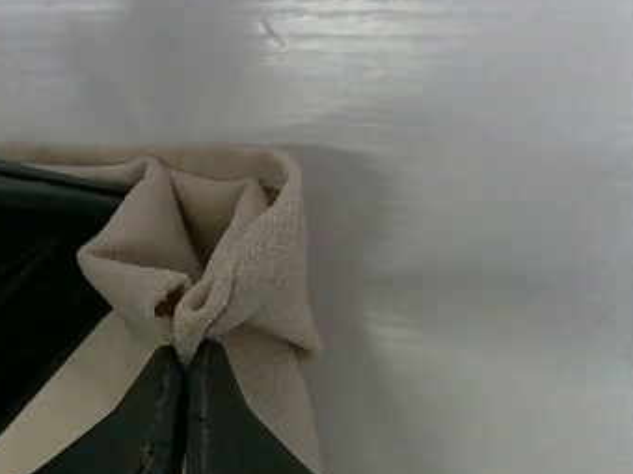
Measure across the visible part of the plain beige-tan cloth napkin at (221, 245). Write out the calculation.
Physical span ≈ 4.8 cm
Edges: (127, 326), (300, 179)
Span in the image = √((300 − 127)² + (326 − 179)²) = 227 px
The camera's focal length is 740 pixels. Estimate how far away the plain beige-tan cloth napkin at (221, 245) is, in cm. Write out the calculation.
Distance from the camera = focal length × physical span / span in the image = 740 × 4.8 / 227 = 15.6 cm
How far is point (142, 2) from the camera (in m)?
0.179
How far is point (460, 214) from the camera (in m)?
0.163
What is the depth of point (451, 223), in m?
0.164
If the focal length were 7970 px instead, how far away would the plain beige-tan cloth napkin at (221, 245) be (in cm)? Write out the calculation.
Distance from the camera = focal length × physical span / span in the image = 7970 × 4.8 / 227 = 168.5 cm
